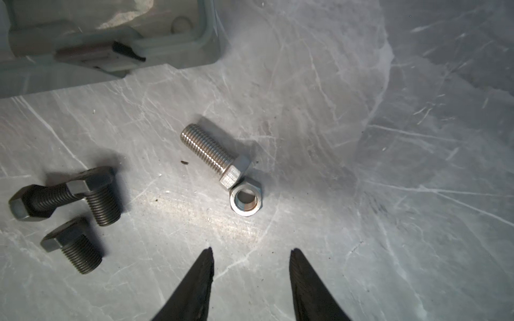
Q: Would 7 centimetres of travel straight ahead put the fingertips short of the long silver bolt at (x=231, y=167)?
a: Yes
b: No
A: b: No
Q: If the long silver bolt stays put, does the gripper need to shift left to align with it?
a: No
b: Yes
A: b: Yes
Q: Would the silver nut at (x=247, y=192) be too far for the gripper if its fingertips can move just 2.9 centimetres?
a: Yes
b: No
A: a: Yes
